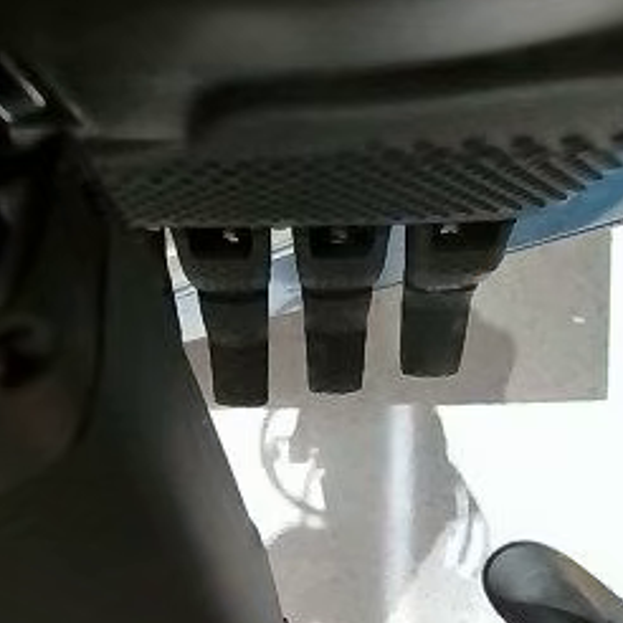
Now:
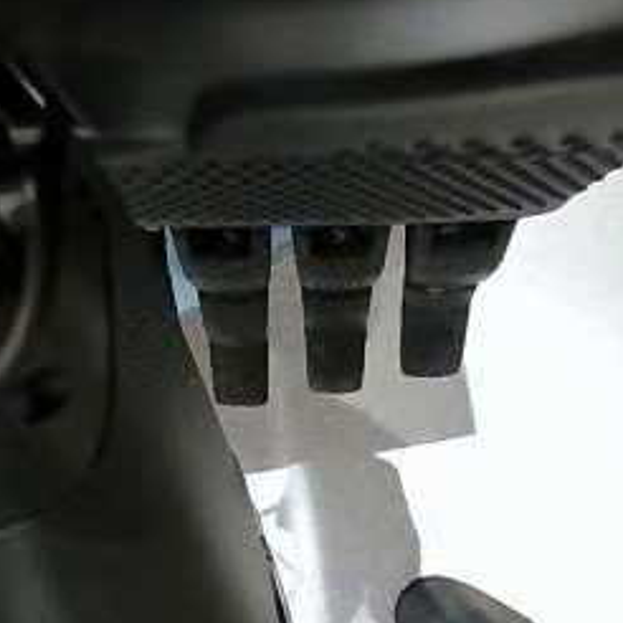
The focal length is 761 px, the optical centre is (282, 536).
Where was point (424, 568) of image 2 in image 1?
[528, 536]
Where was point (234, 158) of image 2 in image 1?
on the gripper
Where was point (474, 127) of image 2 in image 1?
on the gripper
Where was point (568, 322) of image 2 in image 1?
out of view
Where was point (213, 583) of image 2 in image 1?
on the gripper
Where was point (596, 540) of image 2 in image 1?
out of view
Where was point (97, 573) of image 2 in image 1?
on the gripper
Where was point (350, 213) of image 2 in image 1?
on the gripper
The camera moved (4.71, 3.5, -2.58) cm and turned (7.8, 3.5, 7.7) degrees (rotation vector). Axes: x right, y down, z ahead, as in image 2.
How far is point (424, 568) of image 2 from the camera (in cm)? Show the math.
Match in image 1: (528, 536)
Lens distortion: small
With the camera's turn undone = (528, 536) rotated by (-7.8, -3.5, -7.7) degrees = (484, 609)
Parallax in x = 484 - 424 = 60 px
Pixels from centre = 484 - 282 = 202 px
Depth = (focal length * move right - pixels from centre * move ahead) / parallax = (761 * 4.71 - 202 * (-2.58)) / 60 = (3584.31 - (-521.16)) / 60 = 4105.47 / 60 = 68.4 cm
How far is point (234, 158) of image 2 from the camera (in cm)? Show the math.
Match in image 1: it moves with the camera, so can't triangulate
Depth ~ 6.2 cm
